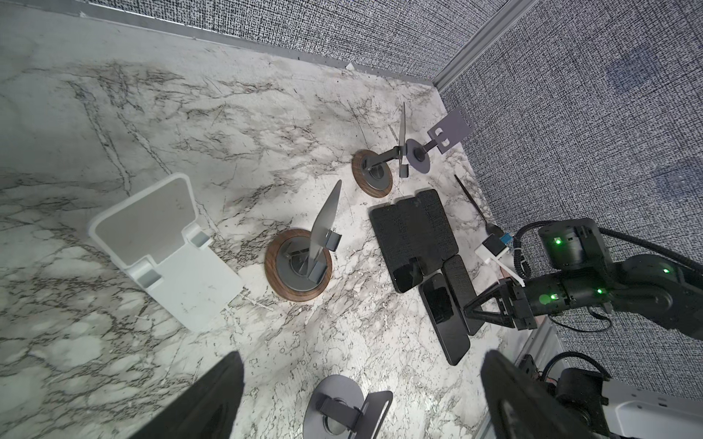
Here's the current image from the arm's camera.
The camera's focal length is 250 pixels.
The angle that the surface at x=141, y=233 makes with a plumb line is 12 deg.
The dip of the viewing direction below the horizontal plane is 51 deg.
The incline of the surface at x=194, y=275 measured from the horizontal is 1 deg.
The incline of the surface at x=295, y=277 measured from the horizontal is 6 deg.
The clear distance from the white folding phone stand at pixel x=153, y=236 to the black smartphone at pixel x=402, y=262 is 0.227 metres.
